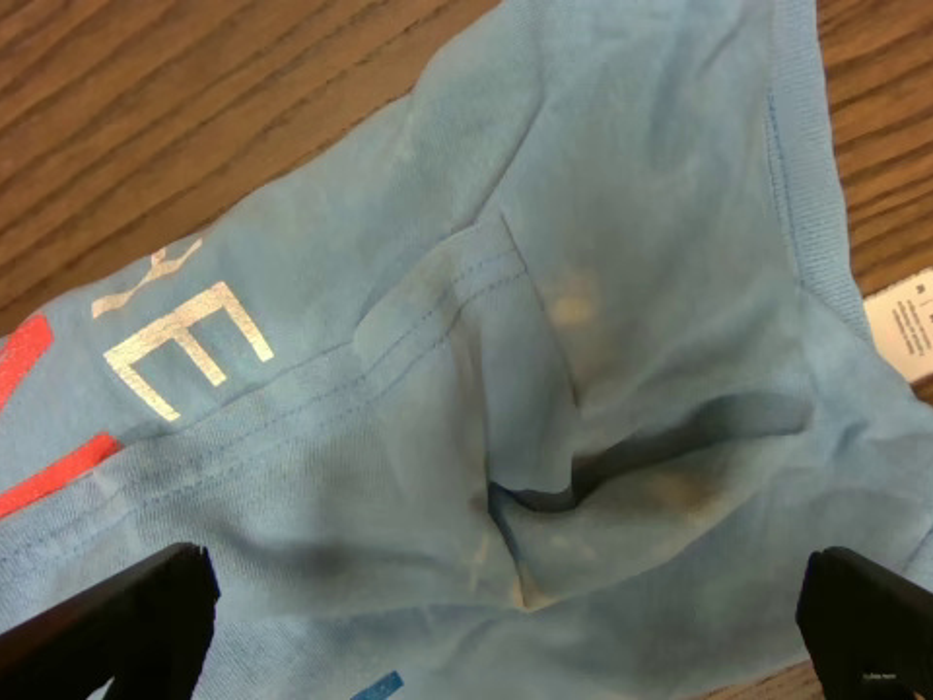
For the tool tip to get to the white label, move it 4.3in to the right, 0.3in up and 3.4in forward.
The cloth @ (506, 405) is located 2.6in from the end effector's fingertips.
